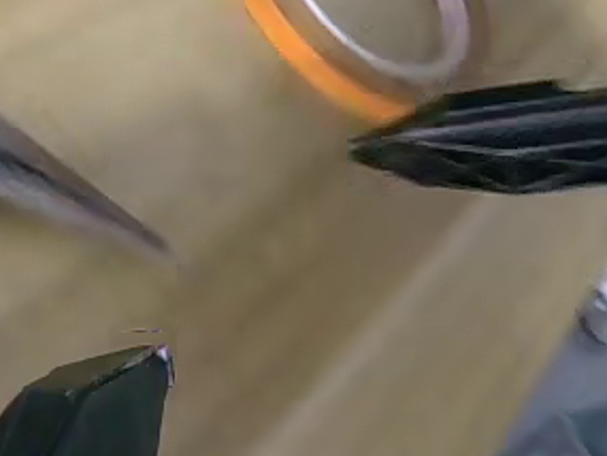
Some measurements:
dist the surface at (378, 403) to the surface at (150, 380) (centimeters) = 13.1
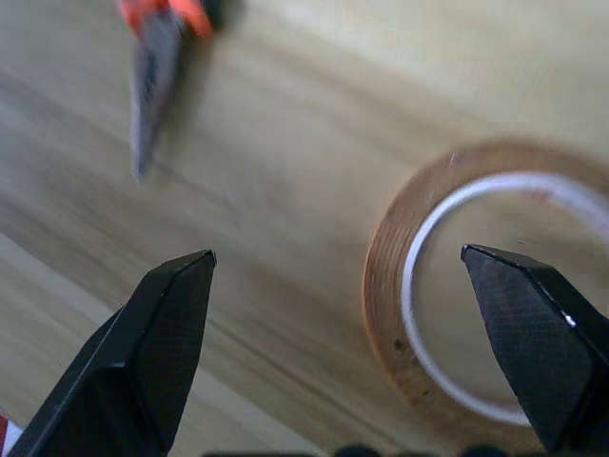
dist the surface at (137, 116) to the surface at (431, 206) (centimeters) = 11.3
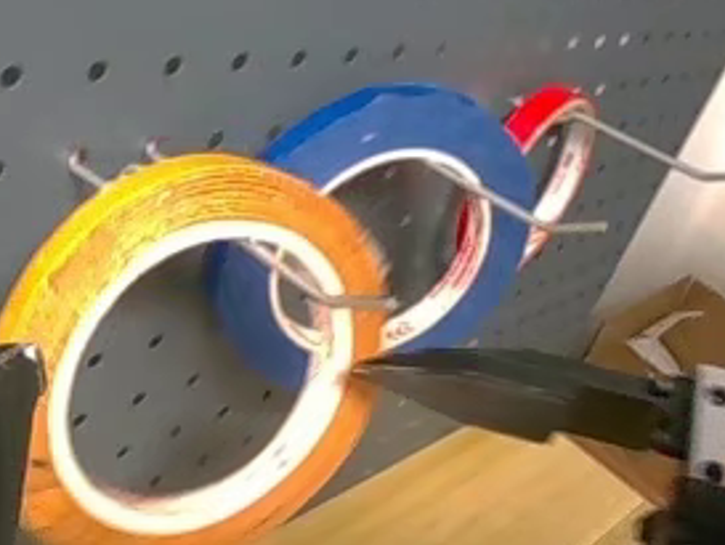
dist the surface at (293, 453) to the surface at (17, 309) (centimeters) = 10.7
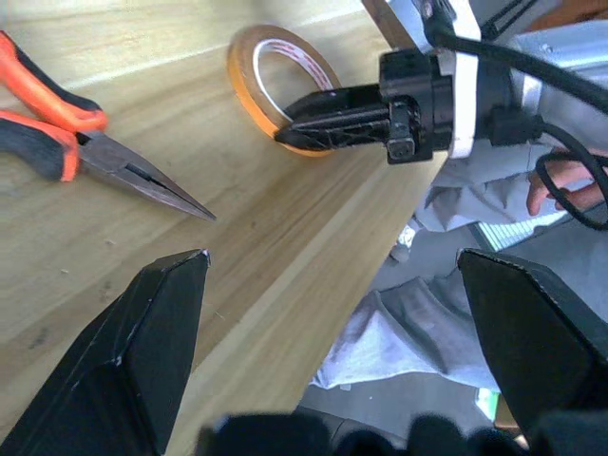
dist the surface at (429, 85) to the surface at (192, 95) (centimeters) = 13.8
